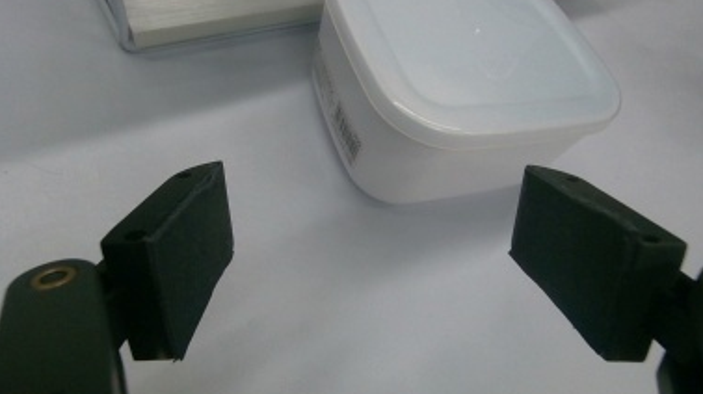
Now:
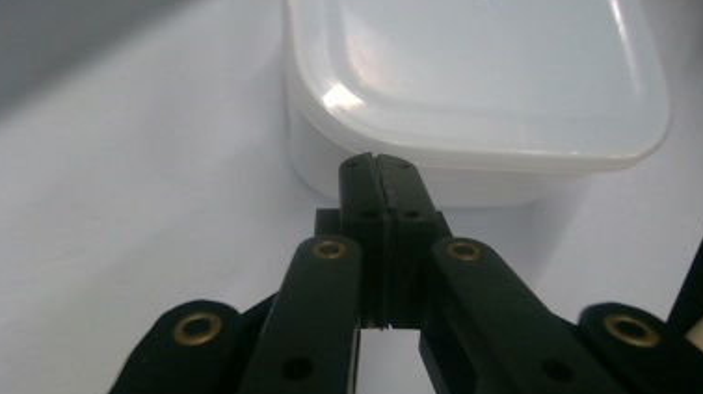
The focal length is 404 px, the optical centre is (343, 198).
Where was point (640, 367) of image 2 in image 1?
on the gripper
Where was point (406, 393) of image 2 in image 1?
hidden
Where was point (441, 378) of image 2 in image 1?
on the gripper
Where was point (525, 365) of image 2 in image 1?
on the gripper
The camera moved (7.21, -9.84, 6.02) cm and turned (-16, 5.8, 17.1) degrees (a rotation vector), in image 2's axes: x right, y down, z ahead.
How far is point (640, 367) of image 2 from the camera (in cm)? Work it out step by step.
Match in image 1: it moves with the camera, so can't triangulate
Estimated depth ≈ 5.5 cm
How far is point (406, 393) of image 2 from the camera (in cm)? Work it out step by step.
Match in image 1: hidden, so can't triangulate
Estimated depth ≈ 14.2 cm
